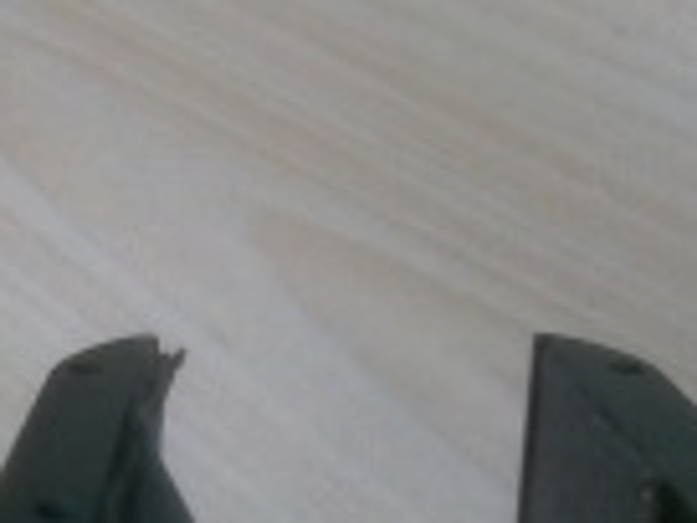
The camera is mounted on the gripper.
Q1. How far does the camera sit from the point at (294, 182)? A rough figure will do. Don't use digits.
A1. one hundred eighty-four millimetres

Q2. Does the point at (33, 371) lie beyond 400 millimetres of the camera?
A2. no

Q3. Determine the distance from the point at (217, 53) to the point at (689, 48). A rough figure will do. Don't use digits.
A3. seventy-nine millimetres

Q4. What's the depth to the point at (499, 135)? A rough figure will do. Don't use digits.
A4. one hundred eighty-six millimetres

Q5. From this vantage point, how far off is the point at (217, 53)? A rough figure will do. Don't use digits.
A5. one hundred ninety-eight millimetres

